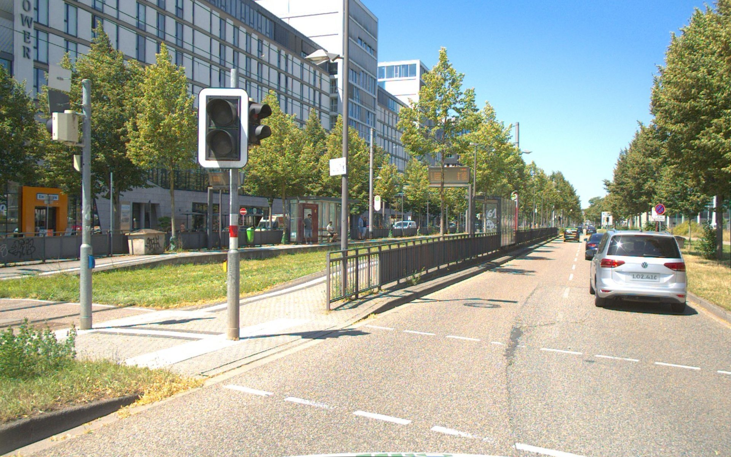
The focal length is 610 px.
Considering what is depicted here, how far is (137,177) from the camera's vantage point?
129 feet

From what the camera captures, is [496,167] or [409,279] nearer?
[409,279]

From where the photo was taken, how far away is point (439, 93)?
75.9 feet

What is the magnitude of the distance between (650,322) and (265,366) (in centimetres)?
765

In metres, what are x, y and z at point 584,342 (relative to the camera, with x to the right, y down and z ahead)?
(3.14, 1.65, 9.04)

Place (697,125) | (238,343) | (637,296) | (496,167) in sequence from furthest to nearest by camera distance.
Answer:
(496,167) > (697,125) > (637,296) > (238,343)

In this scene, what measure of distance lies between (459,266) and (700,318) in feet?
30.7

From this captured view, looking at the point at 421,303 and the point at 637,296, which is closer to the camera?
the point at 637,296

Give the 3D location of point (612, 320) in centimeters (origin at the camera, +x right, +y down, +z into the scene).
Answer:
(443, 169, 1132)

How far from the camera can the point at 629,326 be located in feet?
35.2

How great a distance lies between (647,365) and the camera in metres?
7.53

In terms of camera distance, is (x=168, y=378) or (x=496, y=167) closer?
(x=168, y=378)

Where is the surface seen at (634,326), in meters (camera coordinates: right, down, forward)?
(4.59, 1.69, 10.73)

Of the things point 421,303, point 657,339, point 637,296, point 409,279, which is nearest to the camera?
point 657,339

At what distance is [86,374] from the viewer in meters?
5.20

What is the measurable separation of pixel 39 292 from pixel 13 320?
12.9 feet

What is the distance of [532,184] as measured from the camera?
49.3m

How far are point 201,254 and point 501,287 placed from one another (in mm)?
14128

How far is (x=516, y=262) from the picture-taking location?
29.6m

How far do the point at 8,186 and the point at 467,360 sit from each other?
31.7 metres

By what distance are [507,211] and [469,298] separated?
1918cm

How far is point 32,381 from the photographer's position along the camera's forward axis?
16.5ft

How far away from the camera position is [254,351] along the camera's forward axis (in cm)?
757
